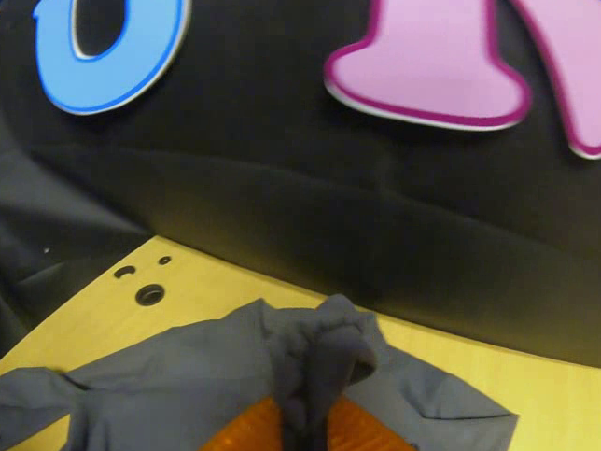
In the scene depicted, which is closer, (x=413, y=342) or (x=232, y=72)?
(x=232, y=72)

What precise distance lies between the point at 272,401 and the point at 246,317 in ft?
0.90

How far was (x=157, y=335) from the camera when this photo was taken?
1.148ft

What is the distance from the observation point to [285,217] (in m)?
0.30

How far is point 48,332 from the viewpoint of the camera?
340 millimetres

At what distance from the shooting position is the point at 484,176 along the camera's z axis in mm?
174

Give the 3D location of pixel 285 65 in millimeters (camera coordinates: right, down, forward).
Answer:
(-10, -119, 171)

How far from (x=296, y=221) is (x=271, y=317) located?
167 mm

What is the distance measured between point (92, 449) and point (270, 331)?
297mm

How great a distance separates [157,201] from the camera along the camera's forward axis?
38.7 cm

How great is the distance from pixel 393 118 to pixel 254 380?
0.33 m

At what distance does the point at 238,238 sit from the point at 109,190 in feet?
0.83

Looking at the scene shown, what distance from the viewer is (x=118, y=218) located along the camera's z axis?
0.53 m

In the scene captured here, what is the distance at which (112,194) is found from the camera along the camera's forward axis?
43.7cm

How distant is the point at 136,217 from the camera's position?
1.599 feet

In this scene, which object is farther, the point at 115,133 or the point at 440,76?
the point at 115,133

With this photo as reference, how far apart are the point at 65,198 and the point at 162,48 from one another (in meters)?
0.50

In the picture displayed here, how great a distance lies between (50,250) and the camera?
0.53m

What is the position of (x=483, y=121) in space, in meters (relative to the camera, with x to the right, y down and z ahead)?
(0.105, -0.072, 0.143)

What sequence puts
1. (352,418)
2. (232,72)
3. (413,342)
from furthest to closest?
(413,342) > (232,72) > (352,418)

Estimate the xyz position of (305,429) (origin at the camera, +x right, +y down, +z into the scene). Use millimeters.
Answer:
(2, 88, 90)

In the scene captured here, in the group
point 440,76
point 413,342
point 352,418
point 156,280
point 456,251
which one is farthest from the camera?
point 156,280

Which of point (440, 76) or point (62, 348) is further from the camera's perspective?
point (62, 348)
